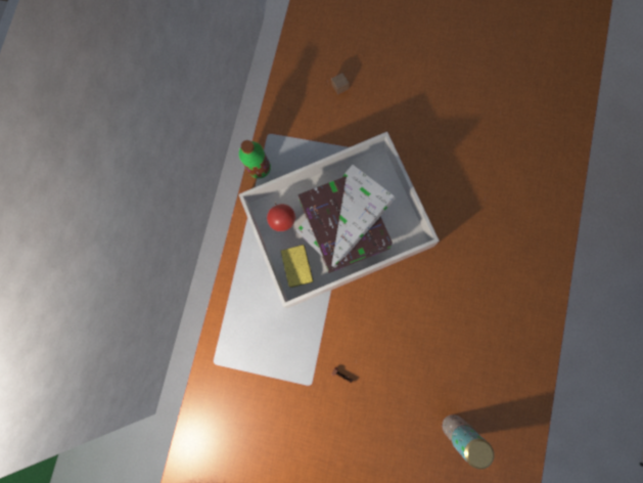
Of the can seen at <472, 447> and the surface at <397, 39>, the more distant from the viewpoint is the surface at <397, 39>.
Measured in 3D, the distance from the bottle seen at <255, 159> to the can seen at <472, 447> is 77.6cm.
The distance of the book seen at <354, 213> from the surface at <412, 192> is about 15.7cm.
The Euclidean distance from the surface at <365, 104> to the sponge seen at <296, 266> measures 47.4cm.
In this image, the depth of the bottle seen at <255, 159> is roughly 119.2cm.
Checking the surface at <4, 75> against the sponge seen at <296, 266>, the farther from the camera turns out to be the sponge seen at <296, 266>.
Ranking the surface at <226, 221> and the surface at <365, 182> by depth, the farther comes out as the surface at <226, 221>.
